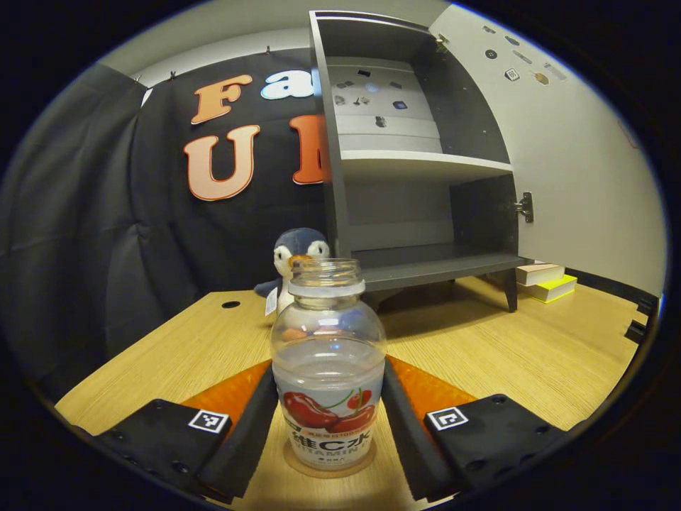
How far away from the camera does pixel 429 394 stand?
0.276ft

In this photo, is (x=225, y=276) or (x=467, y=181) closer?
(x=467, y=181)

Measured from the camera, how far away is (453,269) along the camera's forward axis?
1.080ft

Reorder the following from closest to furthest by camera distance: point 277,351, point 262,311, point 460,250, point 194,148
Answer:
1. point 277,351
2. point 460,250
3. point 262,311
4. point 194,148

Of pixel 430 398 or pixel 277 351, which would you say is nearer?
pixel 430 398

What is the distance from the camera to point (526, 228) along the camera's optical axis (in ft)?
1.01

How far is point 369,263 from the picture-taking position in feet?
1.41

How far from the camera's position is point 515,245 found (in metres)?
0.35

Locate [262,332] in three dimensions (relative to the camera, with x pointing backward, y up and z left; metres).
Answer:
(-0.444, -0.186, 0.164)

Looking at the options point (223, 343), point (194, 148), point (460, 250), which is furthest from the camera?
point (194, 148)

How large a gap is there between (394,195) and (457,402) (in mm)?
562

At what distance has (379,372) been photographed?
0.10m

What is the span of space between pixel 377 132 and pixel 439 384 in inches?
25.93

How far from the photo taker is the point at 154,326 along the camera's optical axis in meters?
0.62

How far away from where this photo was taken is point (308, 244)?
388 millimetres

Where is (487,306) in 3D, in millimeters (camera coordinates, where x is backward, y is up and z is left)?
(-444, -132, -346)

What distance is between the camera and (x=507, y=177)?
1.100 feet

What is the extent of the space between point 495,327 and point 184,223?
1.00m

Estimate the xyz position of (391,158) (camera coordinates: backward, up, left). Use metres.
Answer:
(-0.293, 0.155, -0.074)

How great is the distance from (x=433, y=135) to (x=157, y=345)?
0.94 m

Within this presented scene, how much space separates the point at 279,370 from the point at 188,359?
351mm

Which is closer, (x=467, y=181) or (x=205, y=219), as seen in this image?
(x=467, y=181)

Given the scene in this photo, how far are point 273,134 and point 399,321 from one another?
766 mm
